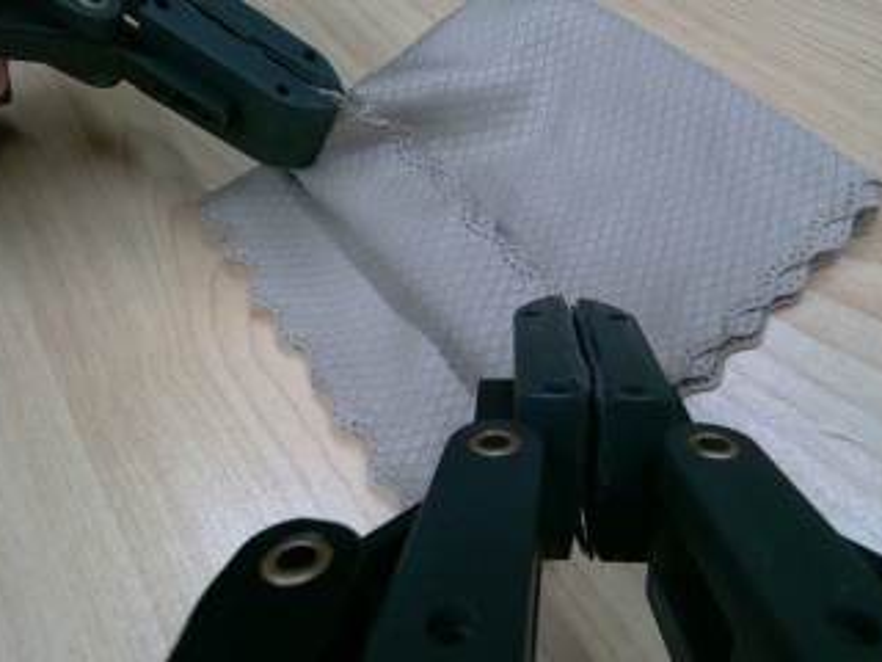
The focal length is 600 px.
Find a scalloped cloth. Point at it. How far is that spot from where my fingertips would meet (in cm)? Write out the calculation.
Where the fingertips would meet: at (567, 365), depth ~ 11.2 cm
Scalloped cloth: at (552, 164), depth ~ 14.5 cm
Forward = object depth - fingertip depth = 14.5 - 11.2 = 3.3 cm
Right of the fingertips ~ -0.1 cm
Down from the fingertips ~ -4.7 cm
Distance = sqrt(forward**2 + right**2 + down**2) = sqrt(3.3**2 + (-0.1)**2 + (-4.7)**2) = 5.7 cm
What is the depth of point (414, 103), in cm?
15.2
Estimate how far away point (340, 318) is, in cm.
13.3
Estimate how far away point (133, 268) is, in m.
0.16
